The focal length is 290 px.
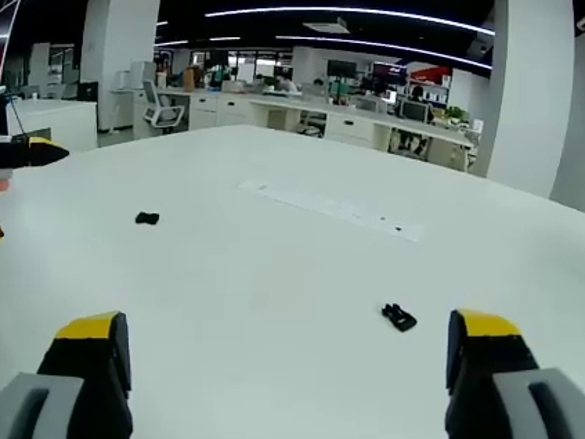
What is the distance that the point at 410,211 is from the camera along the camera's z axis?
447 mm

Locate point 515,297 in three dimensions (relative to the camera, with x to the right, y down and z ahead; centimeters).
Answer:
(25.0, 9.4, 25.1)

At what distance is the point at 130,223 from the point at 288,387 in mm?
266

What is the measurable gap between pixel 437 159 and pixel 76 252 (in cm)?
377.9

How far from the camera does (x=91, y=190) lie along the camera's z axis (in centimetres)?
38.5

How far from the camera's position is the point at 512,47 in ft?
4.694

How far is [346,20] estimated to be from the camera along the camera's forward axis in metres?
4.154

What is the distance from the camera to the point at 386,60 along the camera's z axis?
4289 millimetres

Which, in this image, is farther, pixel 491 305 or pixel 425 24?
pixel 425 24

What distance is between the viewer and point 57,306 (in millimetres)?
178

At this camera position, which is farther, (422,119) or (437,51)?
(437,51)

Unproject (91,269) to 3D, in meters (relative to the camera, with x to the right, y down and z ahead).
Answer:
(-0.192, 0.052, 0.231)

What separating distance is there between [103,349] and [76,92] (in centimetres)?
531.0

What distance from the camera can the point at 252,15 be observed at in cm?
397.2

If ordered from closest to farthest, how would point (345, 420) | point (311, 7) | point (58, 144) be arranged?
point (345, 420), point (58, 144), point (311, 7)

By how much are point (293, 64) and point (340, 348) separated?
4804mm

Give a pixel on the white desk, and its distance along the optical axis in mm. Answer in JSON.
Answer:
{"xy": [262, 276], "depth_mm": 268}

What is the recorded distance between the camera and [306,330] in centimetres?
21.2
